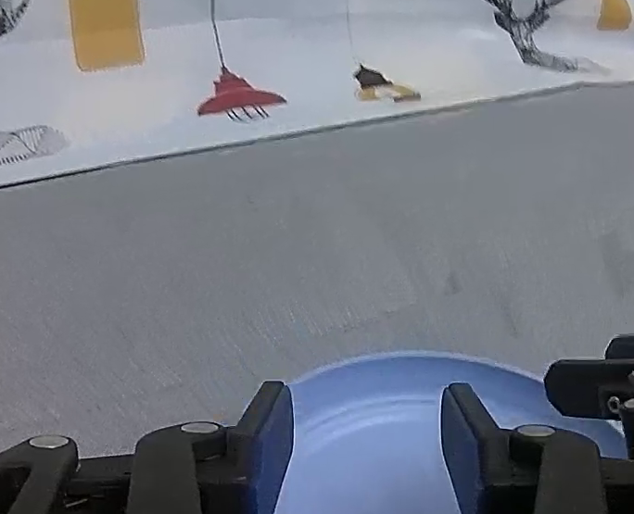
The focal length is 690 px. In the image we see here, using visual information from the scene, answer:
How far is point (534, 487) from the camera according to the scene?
0.097m

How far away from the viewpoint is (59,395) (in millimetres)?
313

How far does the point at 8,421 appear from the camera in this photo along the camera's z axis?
0.966 ft

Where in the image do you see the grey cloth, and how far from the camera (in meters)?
(392, 244), 0.439 meters

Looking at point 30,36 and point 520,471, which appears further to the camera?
point 30,36

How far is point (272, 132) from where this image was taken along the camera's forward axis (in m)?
0.542

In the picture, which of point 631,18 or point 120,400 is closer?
point 120,400

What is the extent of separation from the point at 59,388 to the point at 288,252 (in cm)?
16.5

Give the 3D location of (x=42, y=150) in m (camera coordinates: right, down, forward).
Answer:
(-0.207, -0.078, 0.486)

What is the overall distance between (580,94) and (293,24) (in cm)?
31.5

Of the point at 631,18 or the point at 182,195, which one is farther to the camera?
the point at 631,18

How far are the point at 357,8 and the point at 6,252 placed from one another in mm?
415

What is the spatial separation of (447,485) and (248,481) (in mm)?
208

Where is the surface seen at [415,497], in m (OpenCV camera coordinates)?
(0.041, 0.104, 0.282)

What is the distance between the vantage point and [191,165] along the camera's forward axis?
1.614 ft

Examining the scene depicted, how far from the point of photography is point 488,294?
405mm

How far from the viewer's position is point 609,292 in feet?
1.366

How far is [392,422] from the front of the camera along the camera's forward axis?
0.314 meters
